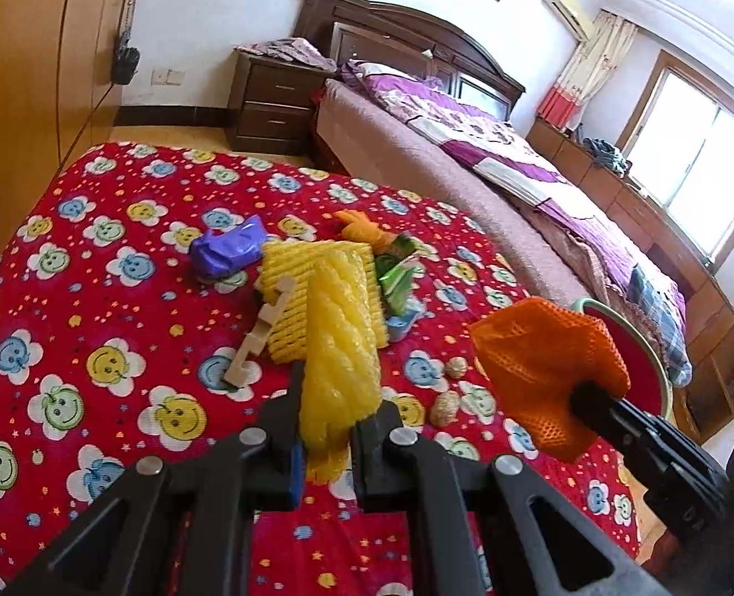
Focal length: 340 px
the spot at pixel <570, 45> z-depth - 221.6 cm
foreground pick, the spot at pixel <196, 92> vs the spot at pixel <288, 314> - the spot at pixel <288, 314>
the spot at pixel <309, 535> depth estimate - 14.4 cm
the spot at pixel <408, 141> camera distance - 115.2 cm
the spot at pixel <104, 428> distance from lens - 13.2 cm
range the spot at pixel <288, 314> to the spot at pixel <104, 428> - 13.2 cm
